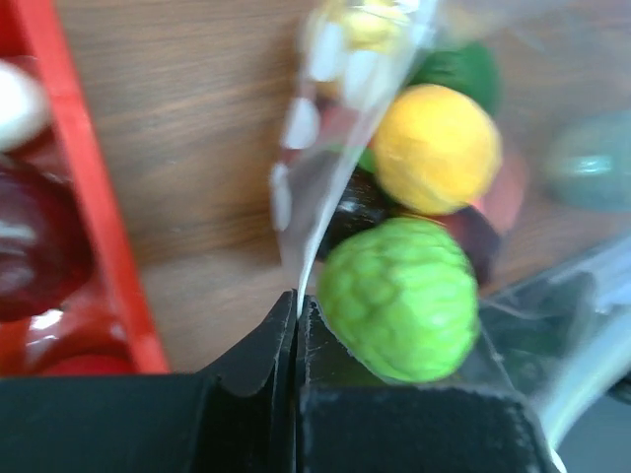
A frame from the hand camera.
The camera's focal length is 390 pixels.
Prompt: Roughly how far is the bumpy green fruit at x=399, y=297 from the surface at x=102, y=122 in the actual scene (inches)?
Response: 8.6 inches

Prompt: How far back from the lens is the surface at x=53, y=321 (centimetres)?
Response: 23.8 centimetres

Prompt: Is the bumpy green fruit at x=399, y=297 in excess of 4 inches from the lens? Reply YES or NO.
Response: YES

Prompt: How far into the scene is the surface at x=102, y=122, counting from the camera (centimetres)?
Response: 24.3 centimetres

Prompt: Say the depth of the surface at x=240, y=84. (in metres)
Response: 0.277 metres

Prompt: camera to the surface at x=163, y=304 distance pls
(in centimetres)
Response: 27.3 centimetres

